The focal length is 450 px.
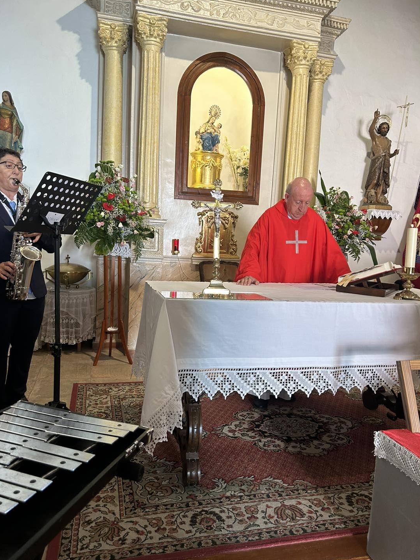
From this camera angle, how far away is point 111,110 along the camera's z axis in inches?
234

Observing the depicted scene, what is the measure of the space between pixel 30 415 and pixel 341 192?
590cm

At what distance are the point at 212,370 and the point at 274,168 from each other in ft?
16.3

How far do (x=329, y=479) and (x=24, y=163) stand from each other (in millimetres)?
5445

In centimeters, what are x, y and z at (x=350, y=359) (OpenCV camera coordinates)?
(80, 45, 255)

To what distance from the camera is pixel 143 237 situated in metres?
5.28

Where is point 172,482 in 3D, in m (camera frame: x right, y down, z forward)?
(-0.22, 1.18, 2.61)

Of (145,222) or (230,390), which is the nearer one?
(230,390)

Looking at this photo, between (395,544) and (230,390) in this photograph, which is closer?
(395,544)

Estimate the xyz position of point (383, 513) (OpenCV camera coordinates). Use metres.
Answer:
(0.76, 1.03, 1.97)

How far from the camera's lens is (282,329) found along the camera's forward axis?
2463mm

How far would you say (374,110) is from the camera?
7.44 meters

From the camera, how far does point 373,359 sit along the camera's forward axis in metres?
2.57

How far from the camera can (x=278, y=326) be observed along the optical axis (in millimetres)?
2455

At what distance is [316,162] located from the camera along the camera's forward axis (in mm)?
6795

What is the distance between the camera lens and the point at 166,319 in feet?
7.51

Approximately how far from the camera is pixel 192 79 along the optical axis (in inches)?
248

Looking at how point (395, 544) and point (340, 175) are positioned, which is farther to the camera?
point (340, 175)

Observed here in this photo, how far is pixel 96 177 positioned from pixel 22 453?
4.48m

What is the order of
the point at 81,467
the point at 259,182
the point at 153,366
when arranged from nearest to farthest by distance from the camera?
the point at 81,467 < the point at 153,366 < the point at 259,182

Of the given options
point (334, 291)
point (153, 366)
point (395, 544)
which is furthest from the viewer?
point (334, 291)

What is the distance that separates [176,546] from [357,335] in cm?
143

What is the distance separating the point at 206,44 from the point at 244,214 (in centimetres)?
245
